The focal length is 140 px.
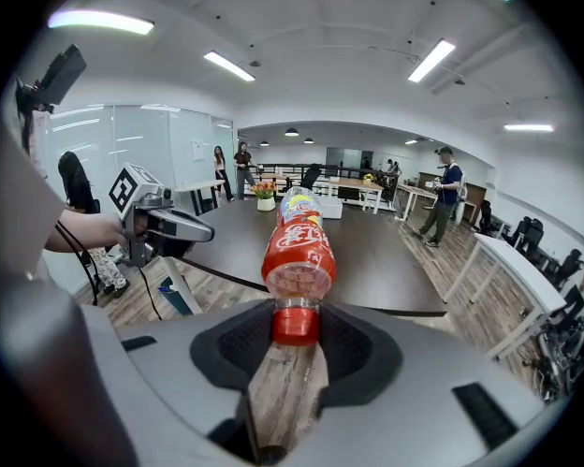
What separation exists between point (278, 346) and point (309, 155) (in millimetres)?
5945

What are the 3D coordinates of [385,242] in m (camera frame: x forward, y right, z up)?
(0.598, 0.442, -0.045)

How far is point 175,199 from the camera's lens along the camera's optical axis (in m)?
2.424

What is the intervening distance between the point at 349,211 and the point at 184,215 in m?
0.981

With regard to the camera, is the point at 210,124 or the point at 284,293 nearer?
the point at 284,293

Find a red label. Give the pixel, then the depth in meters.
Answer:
(298, 254), 0.106 meters

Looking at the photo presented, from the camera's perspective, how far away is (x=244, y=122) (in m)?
3.551

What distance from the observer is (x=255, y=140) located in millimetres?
5393

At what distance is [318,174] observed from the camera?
3076 mm

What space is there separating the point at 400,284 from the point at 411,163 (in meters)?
6.952

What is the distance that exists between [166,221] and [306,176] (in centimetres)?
341.2

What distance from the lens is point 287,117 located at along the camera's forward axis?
3218 millimetres

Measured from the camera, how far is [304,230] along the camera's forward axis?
11.8 cm

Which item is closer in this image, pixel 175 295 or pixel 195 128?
pixel 175 295

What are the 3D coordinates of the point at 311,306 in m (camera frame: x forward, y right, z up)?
(0.093, 0.013, -0.051)

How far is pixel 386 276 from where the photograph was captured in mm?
406

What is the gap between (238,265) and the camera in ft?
1.478

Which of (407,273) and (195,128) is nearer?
(407,273)
